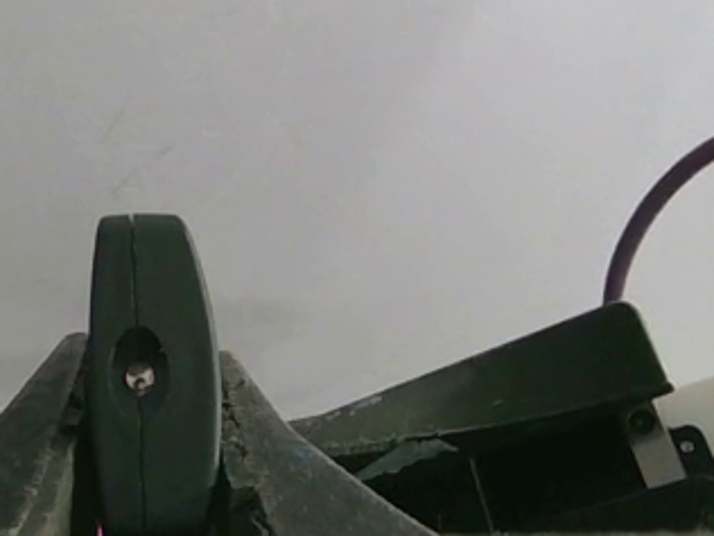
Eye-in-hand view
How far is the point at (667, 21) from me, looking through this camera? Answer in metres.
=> 0.761
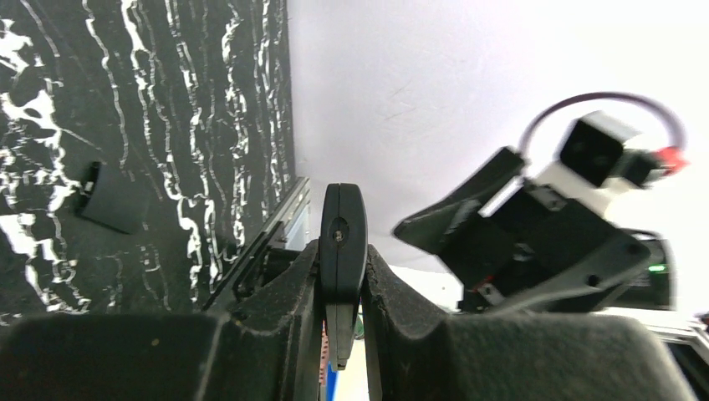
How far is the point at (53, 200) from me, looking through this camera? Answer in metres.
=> 0.214
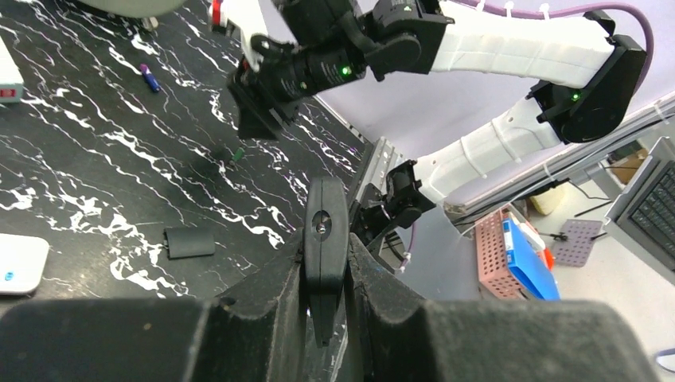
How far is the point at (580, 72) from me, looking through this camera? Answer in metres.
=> 0.369
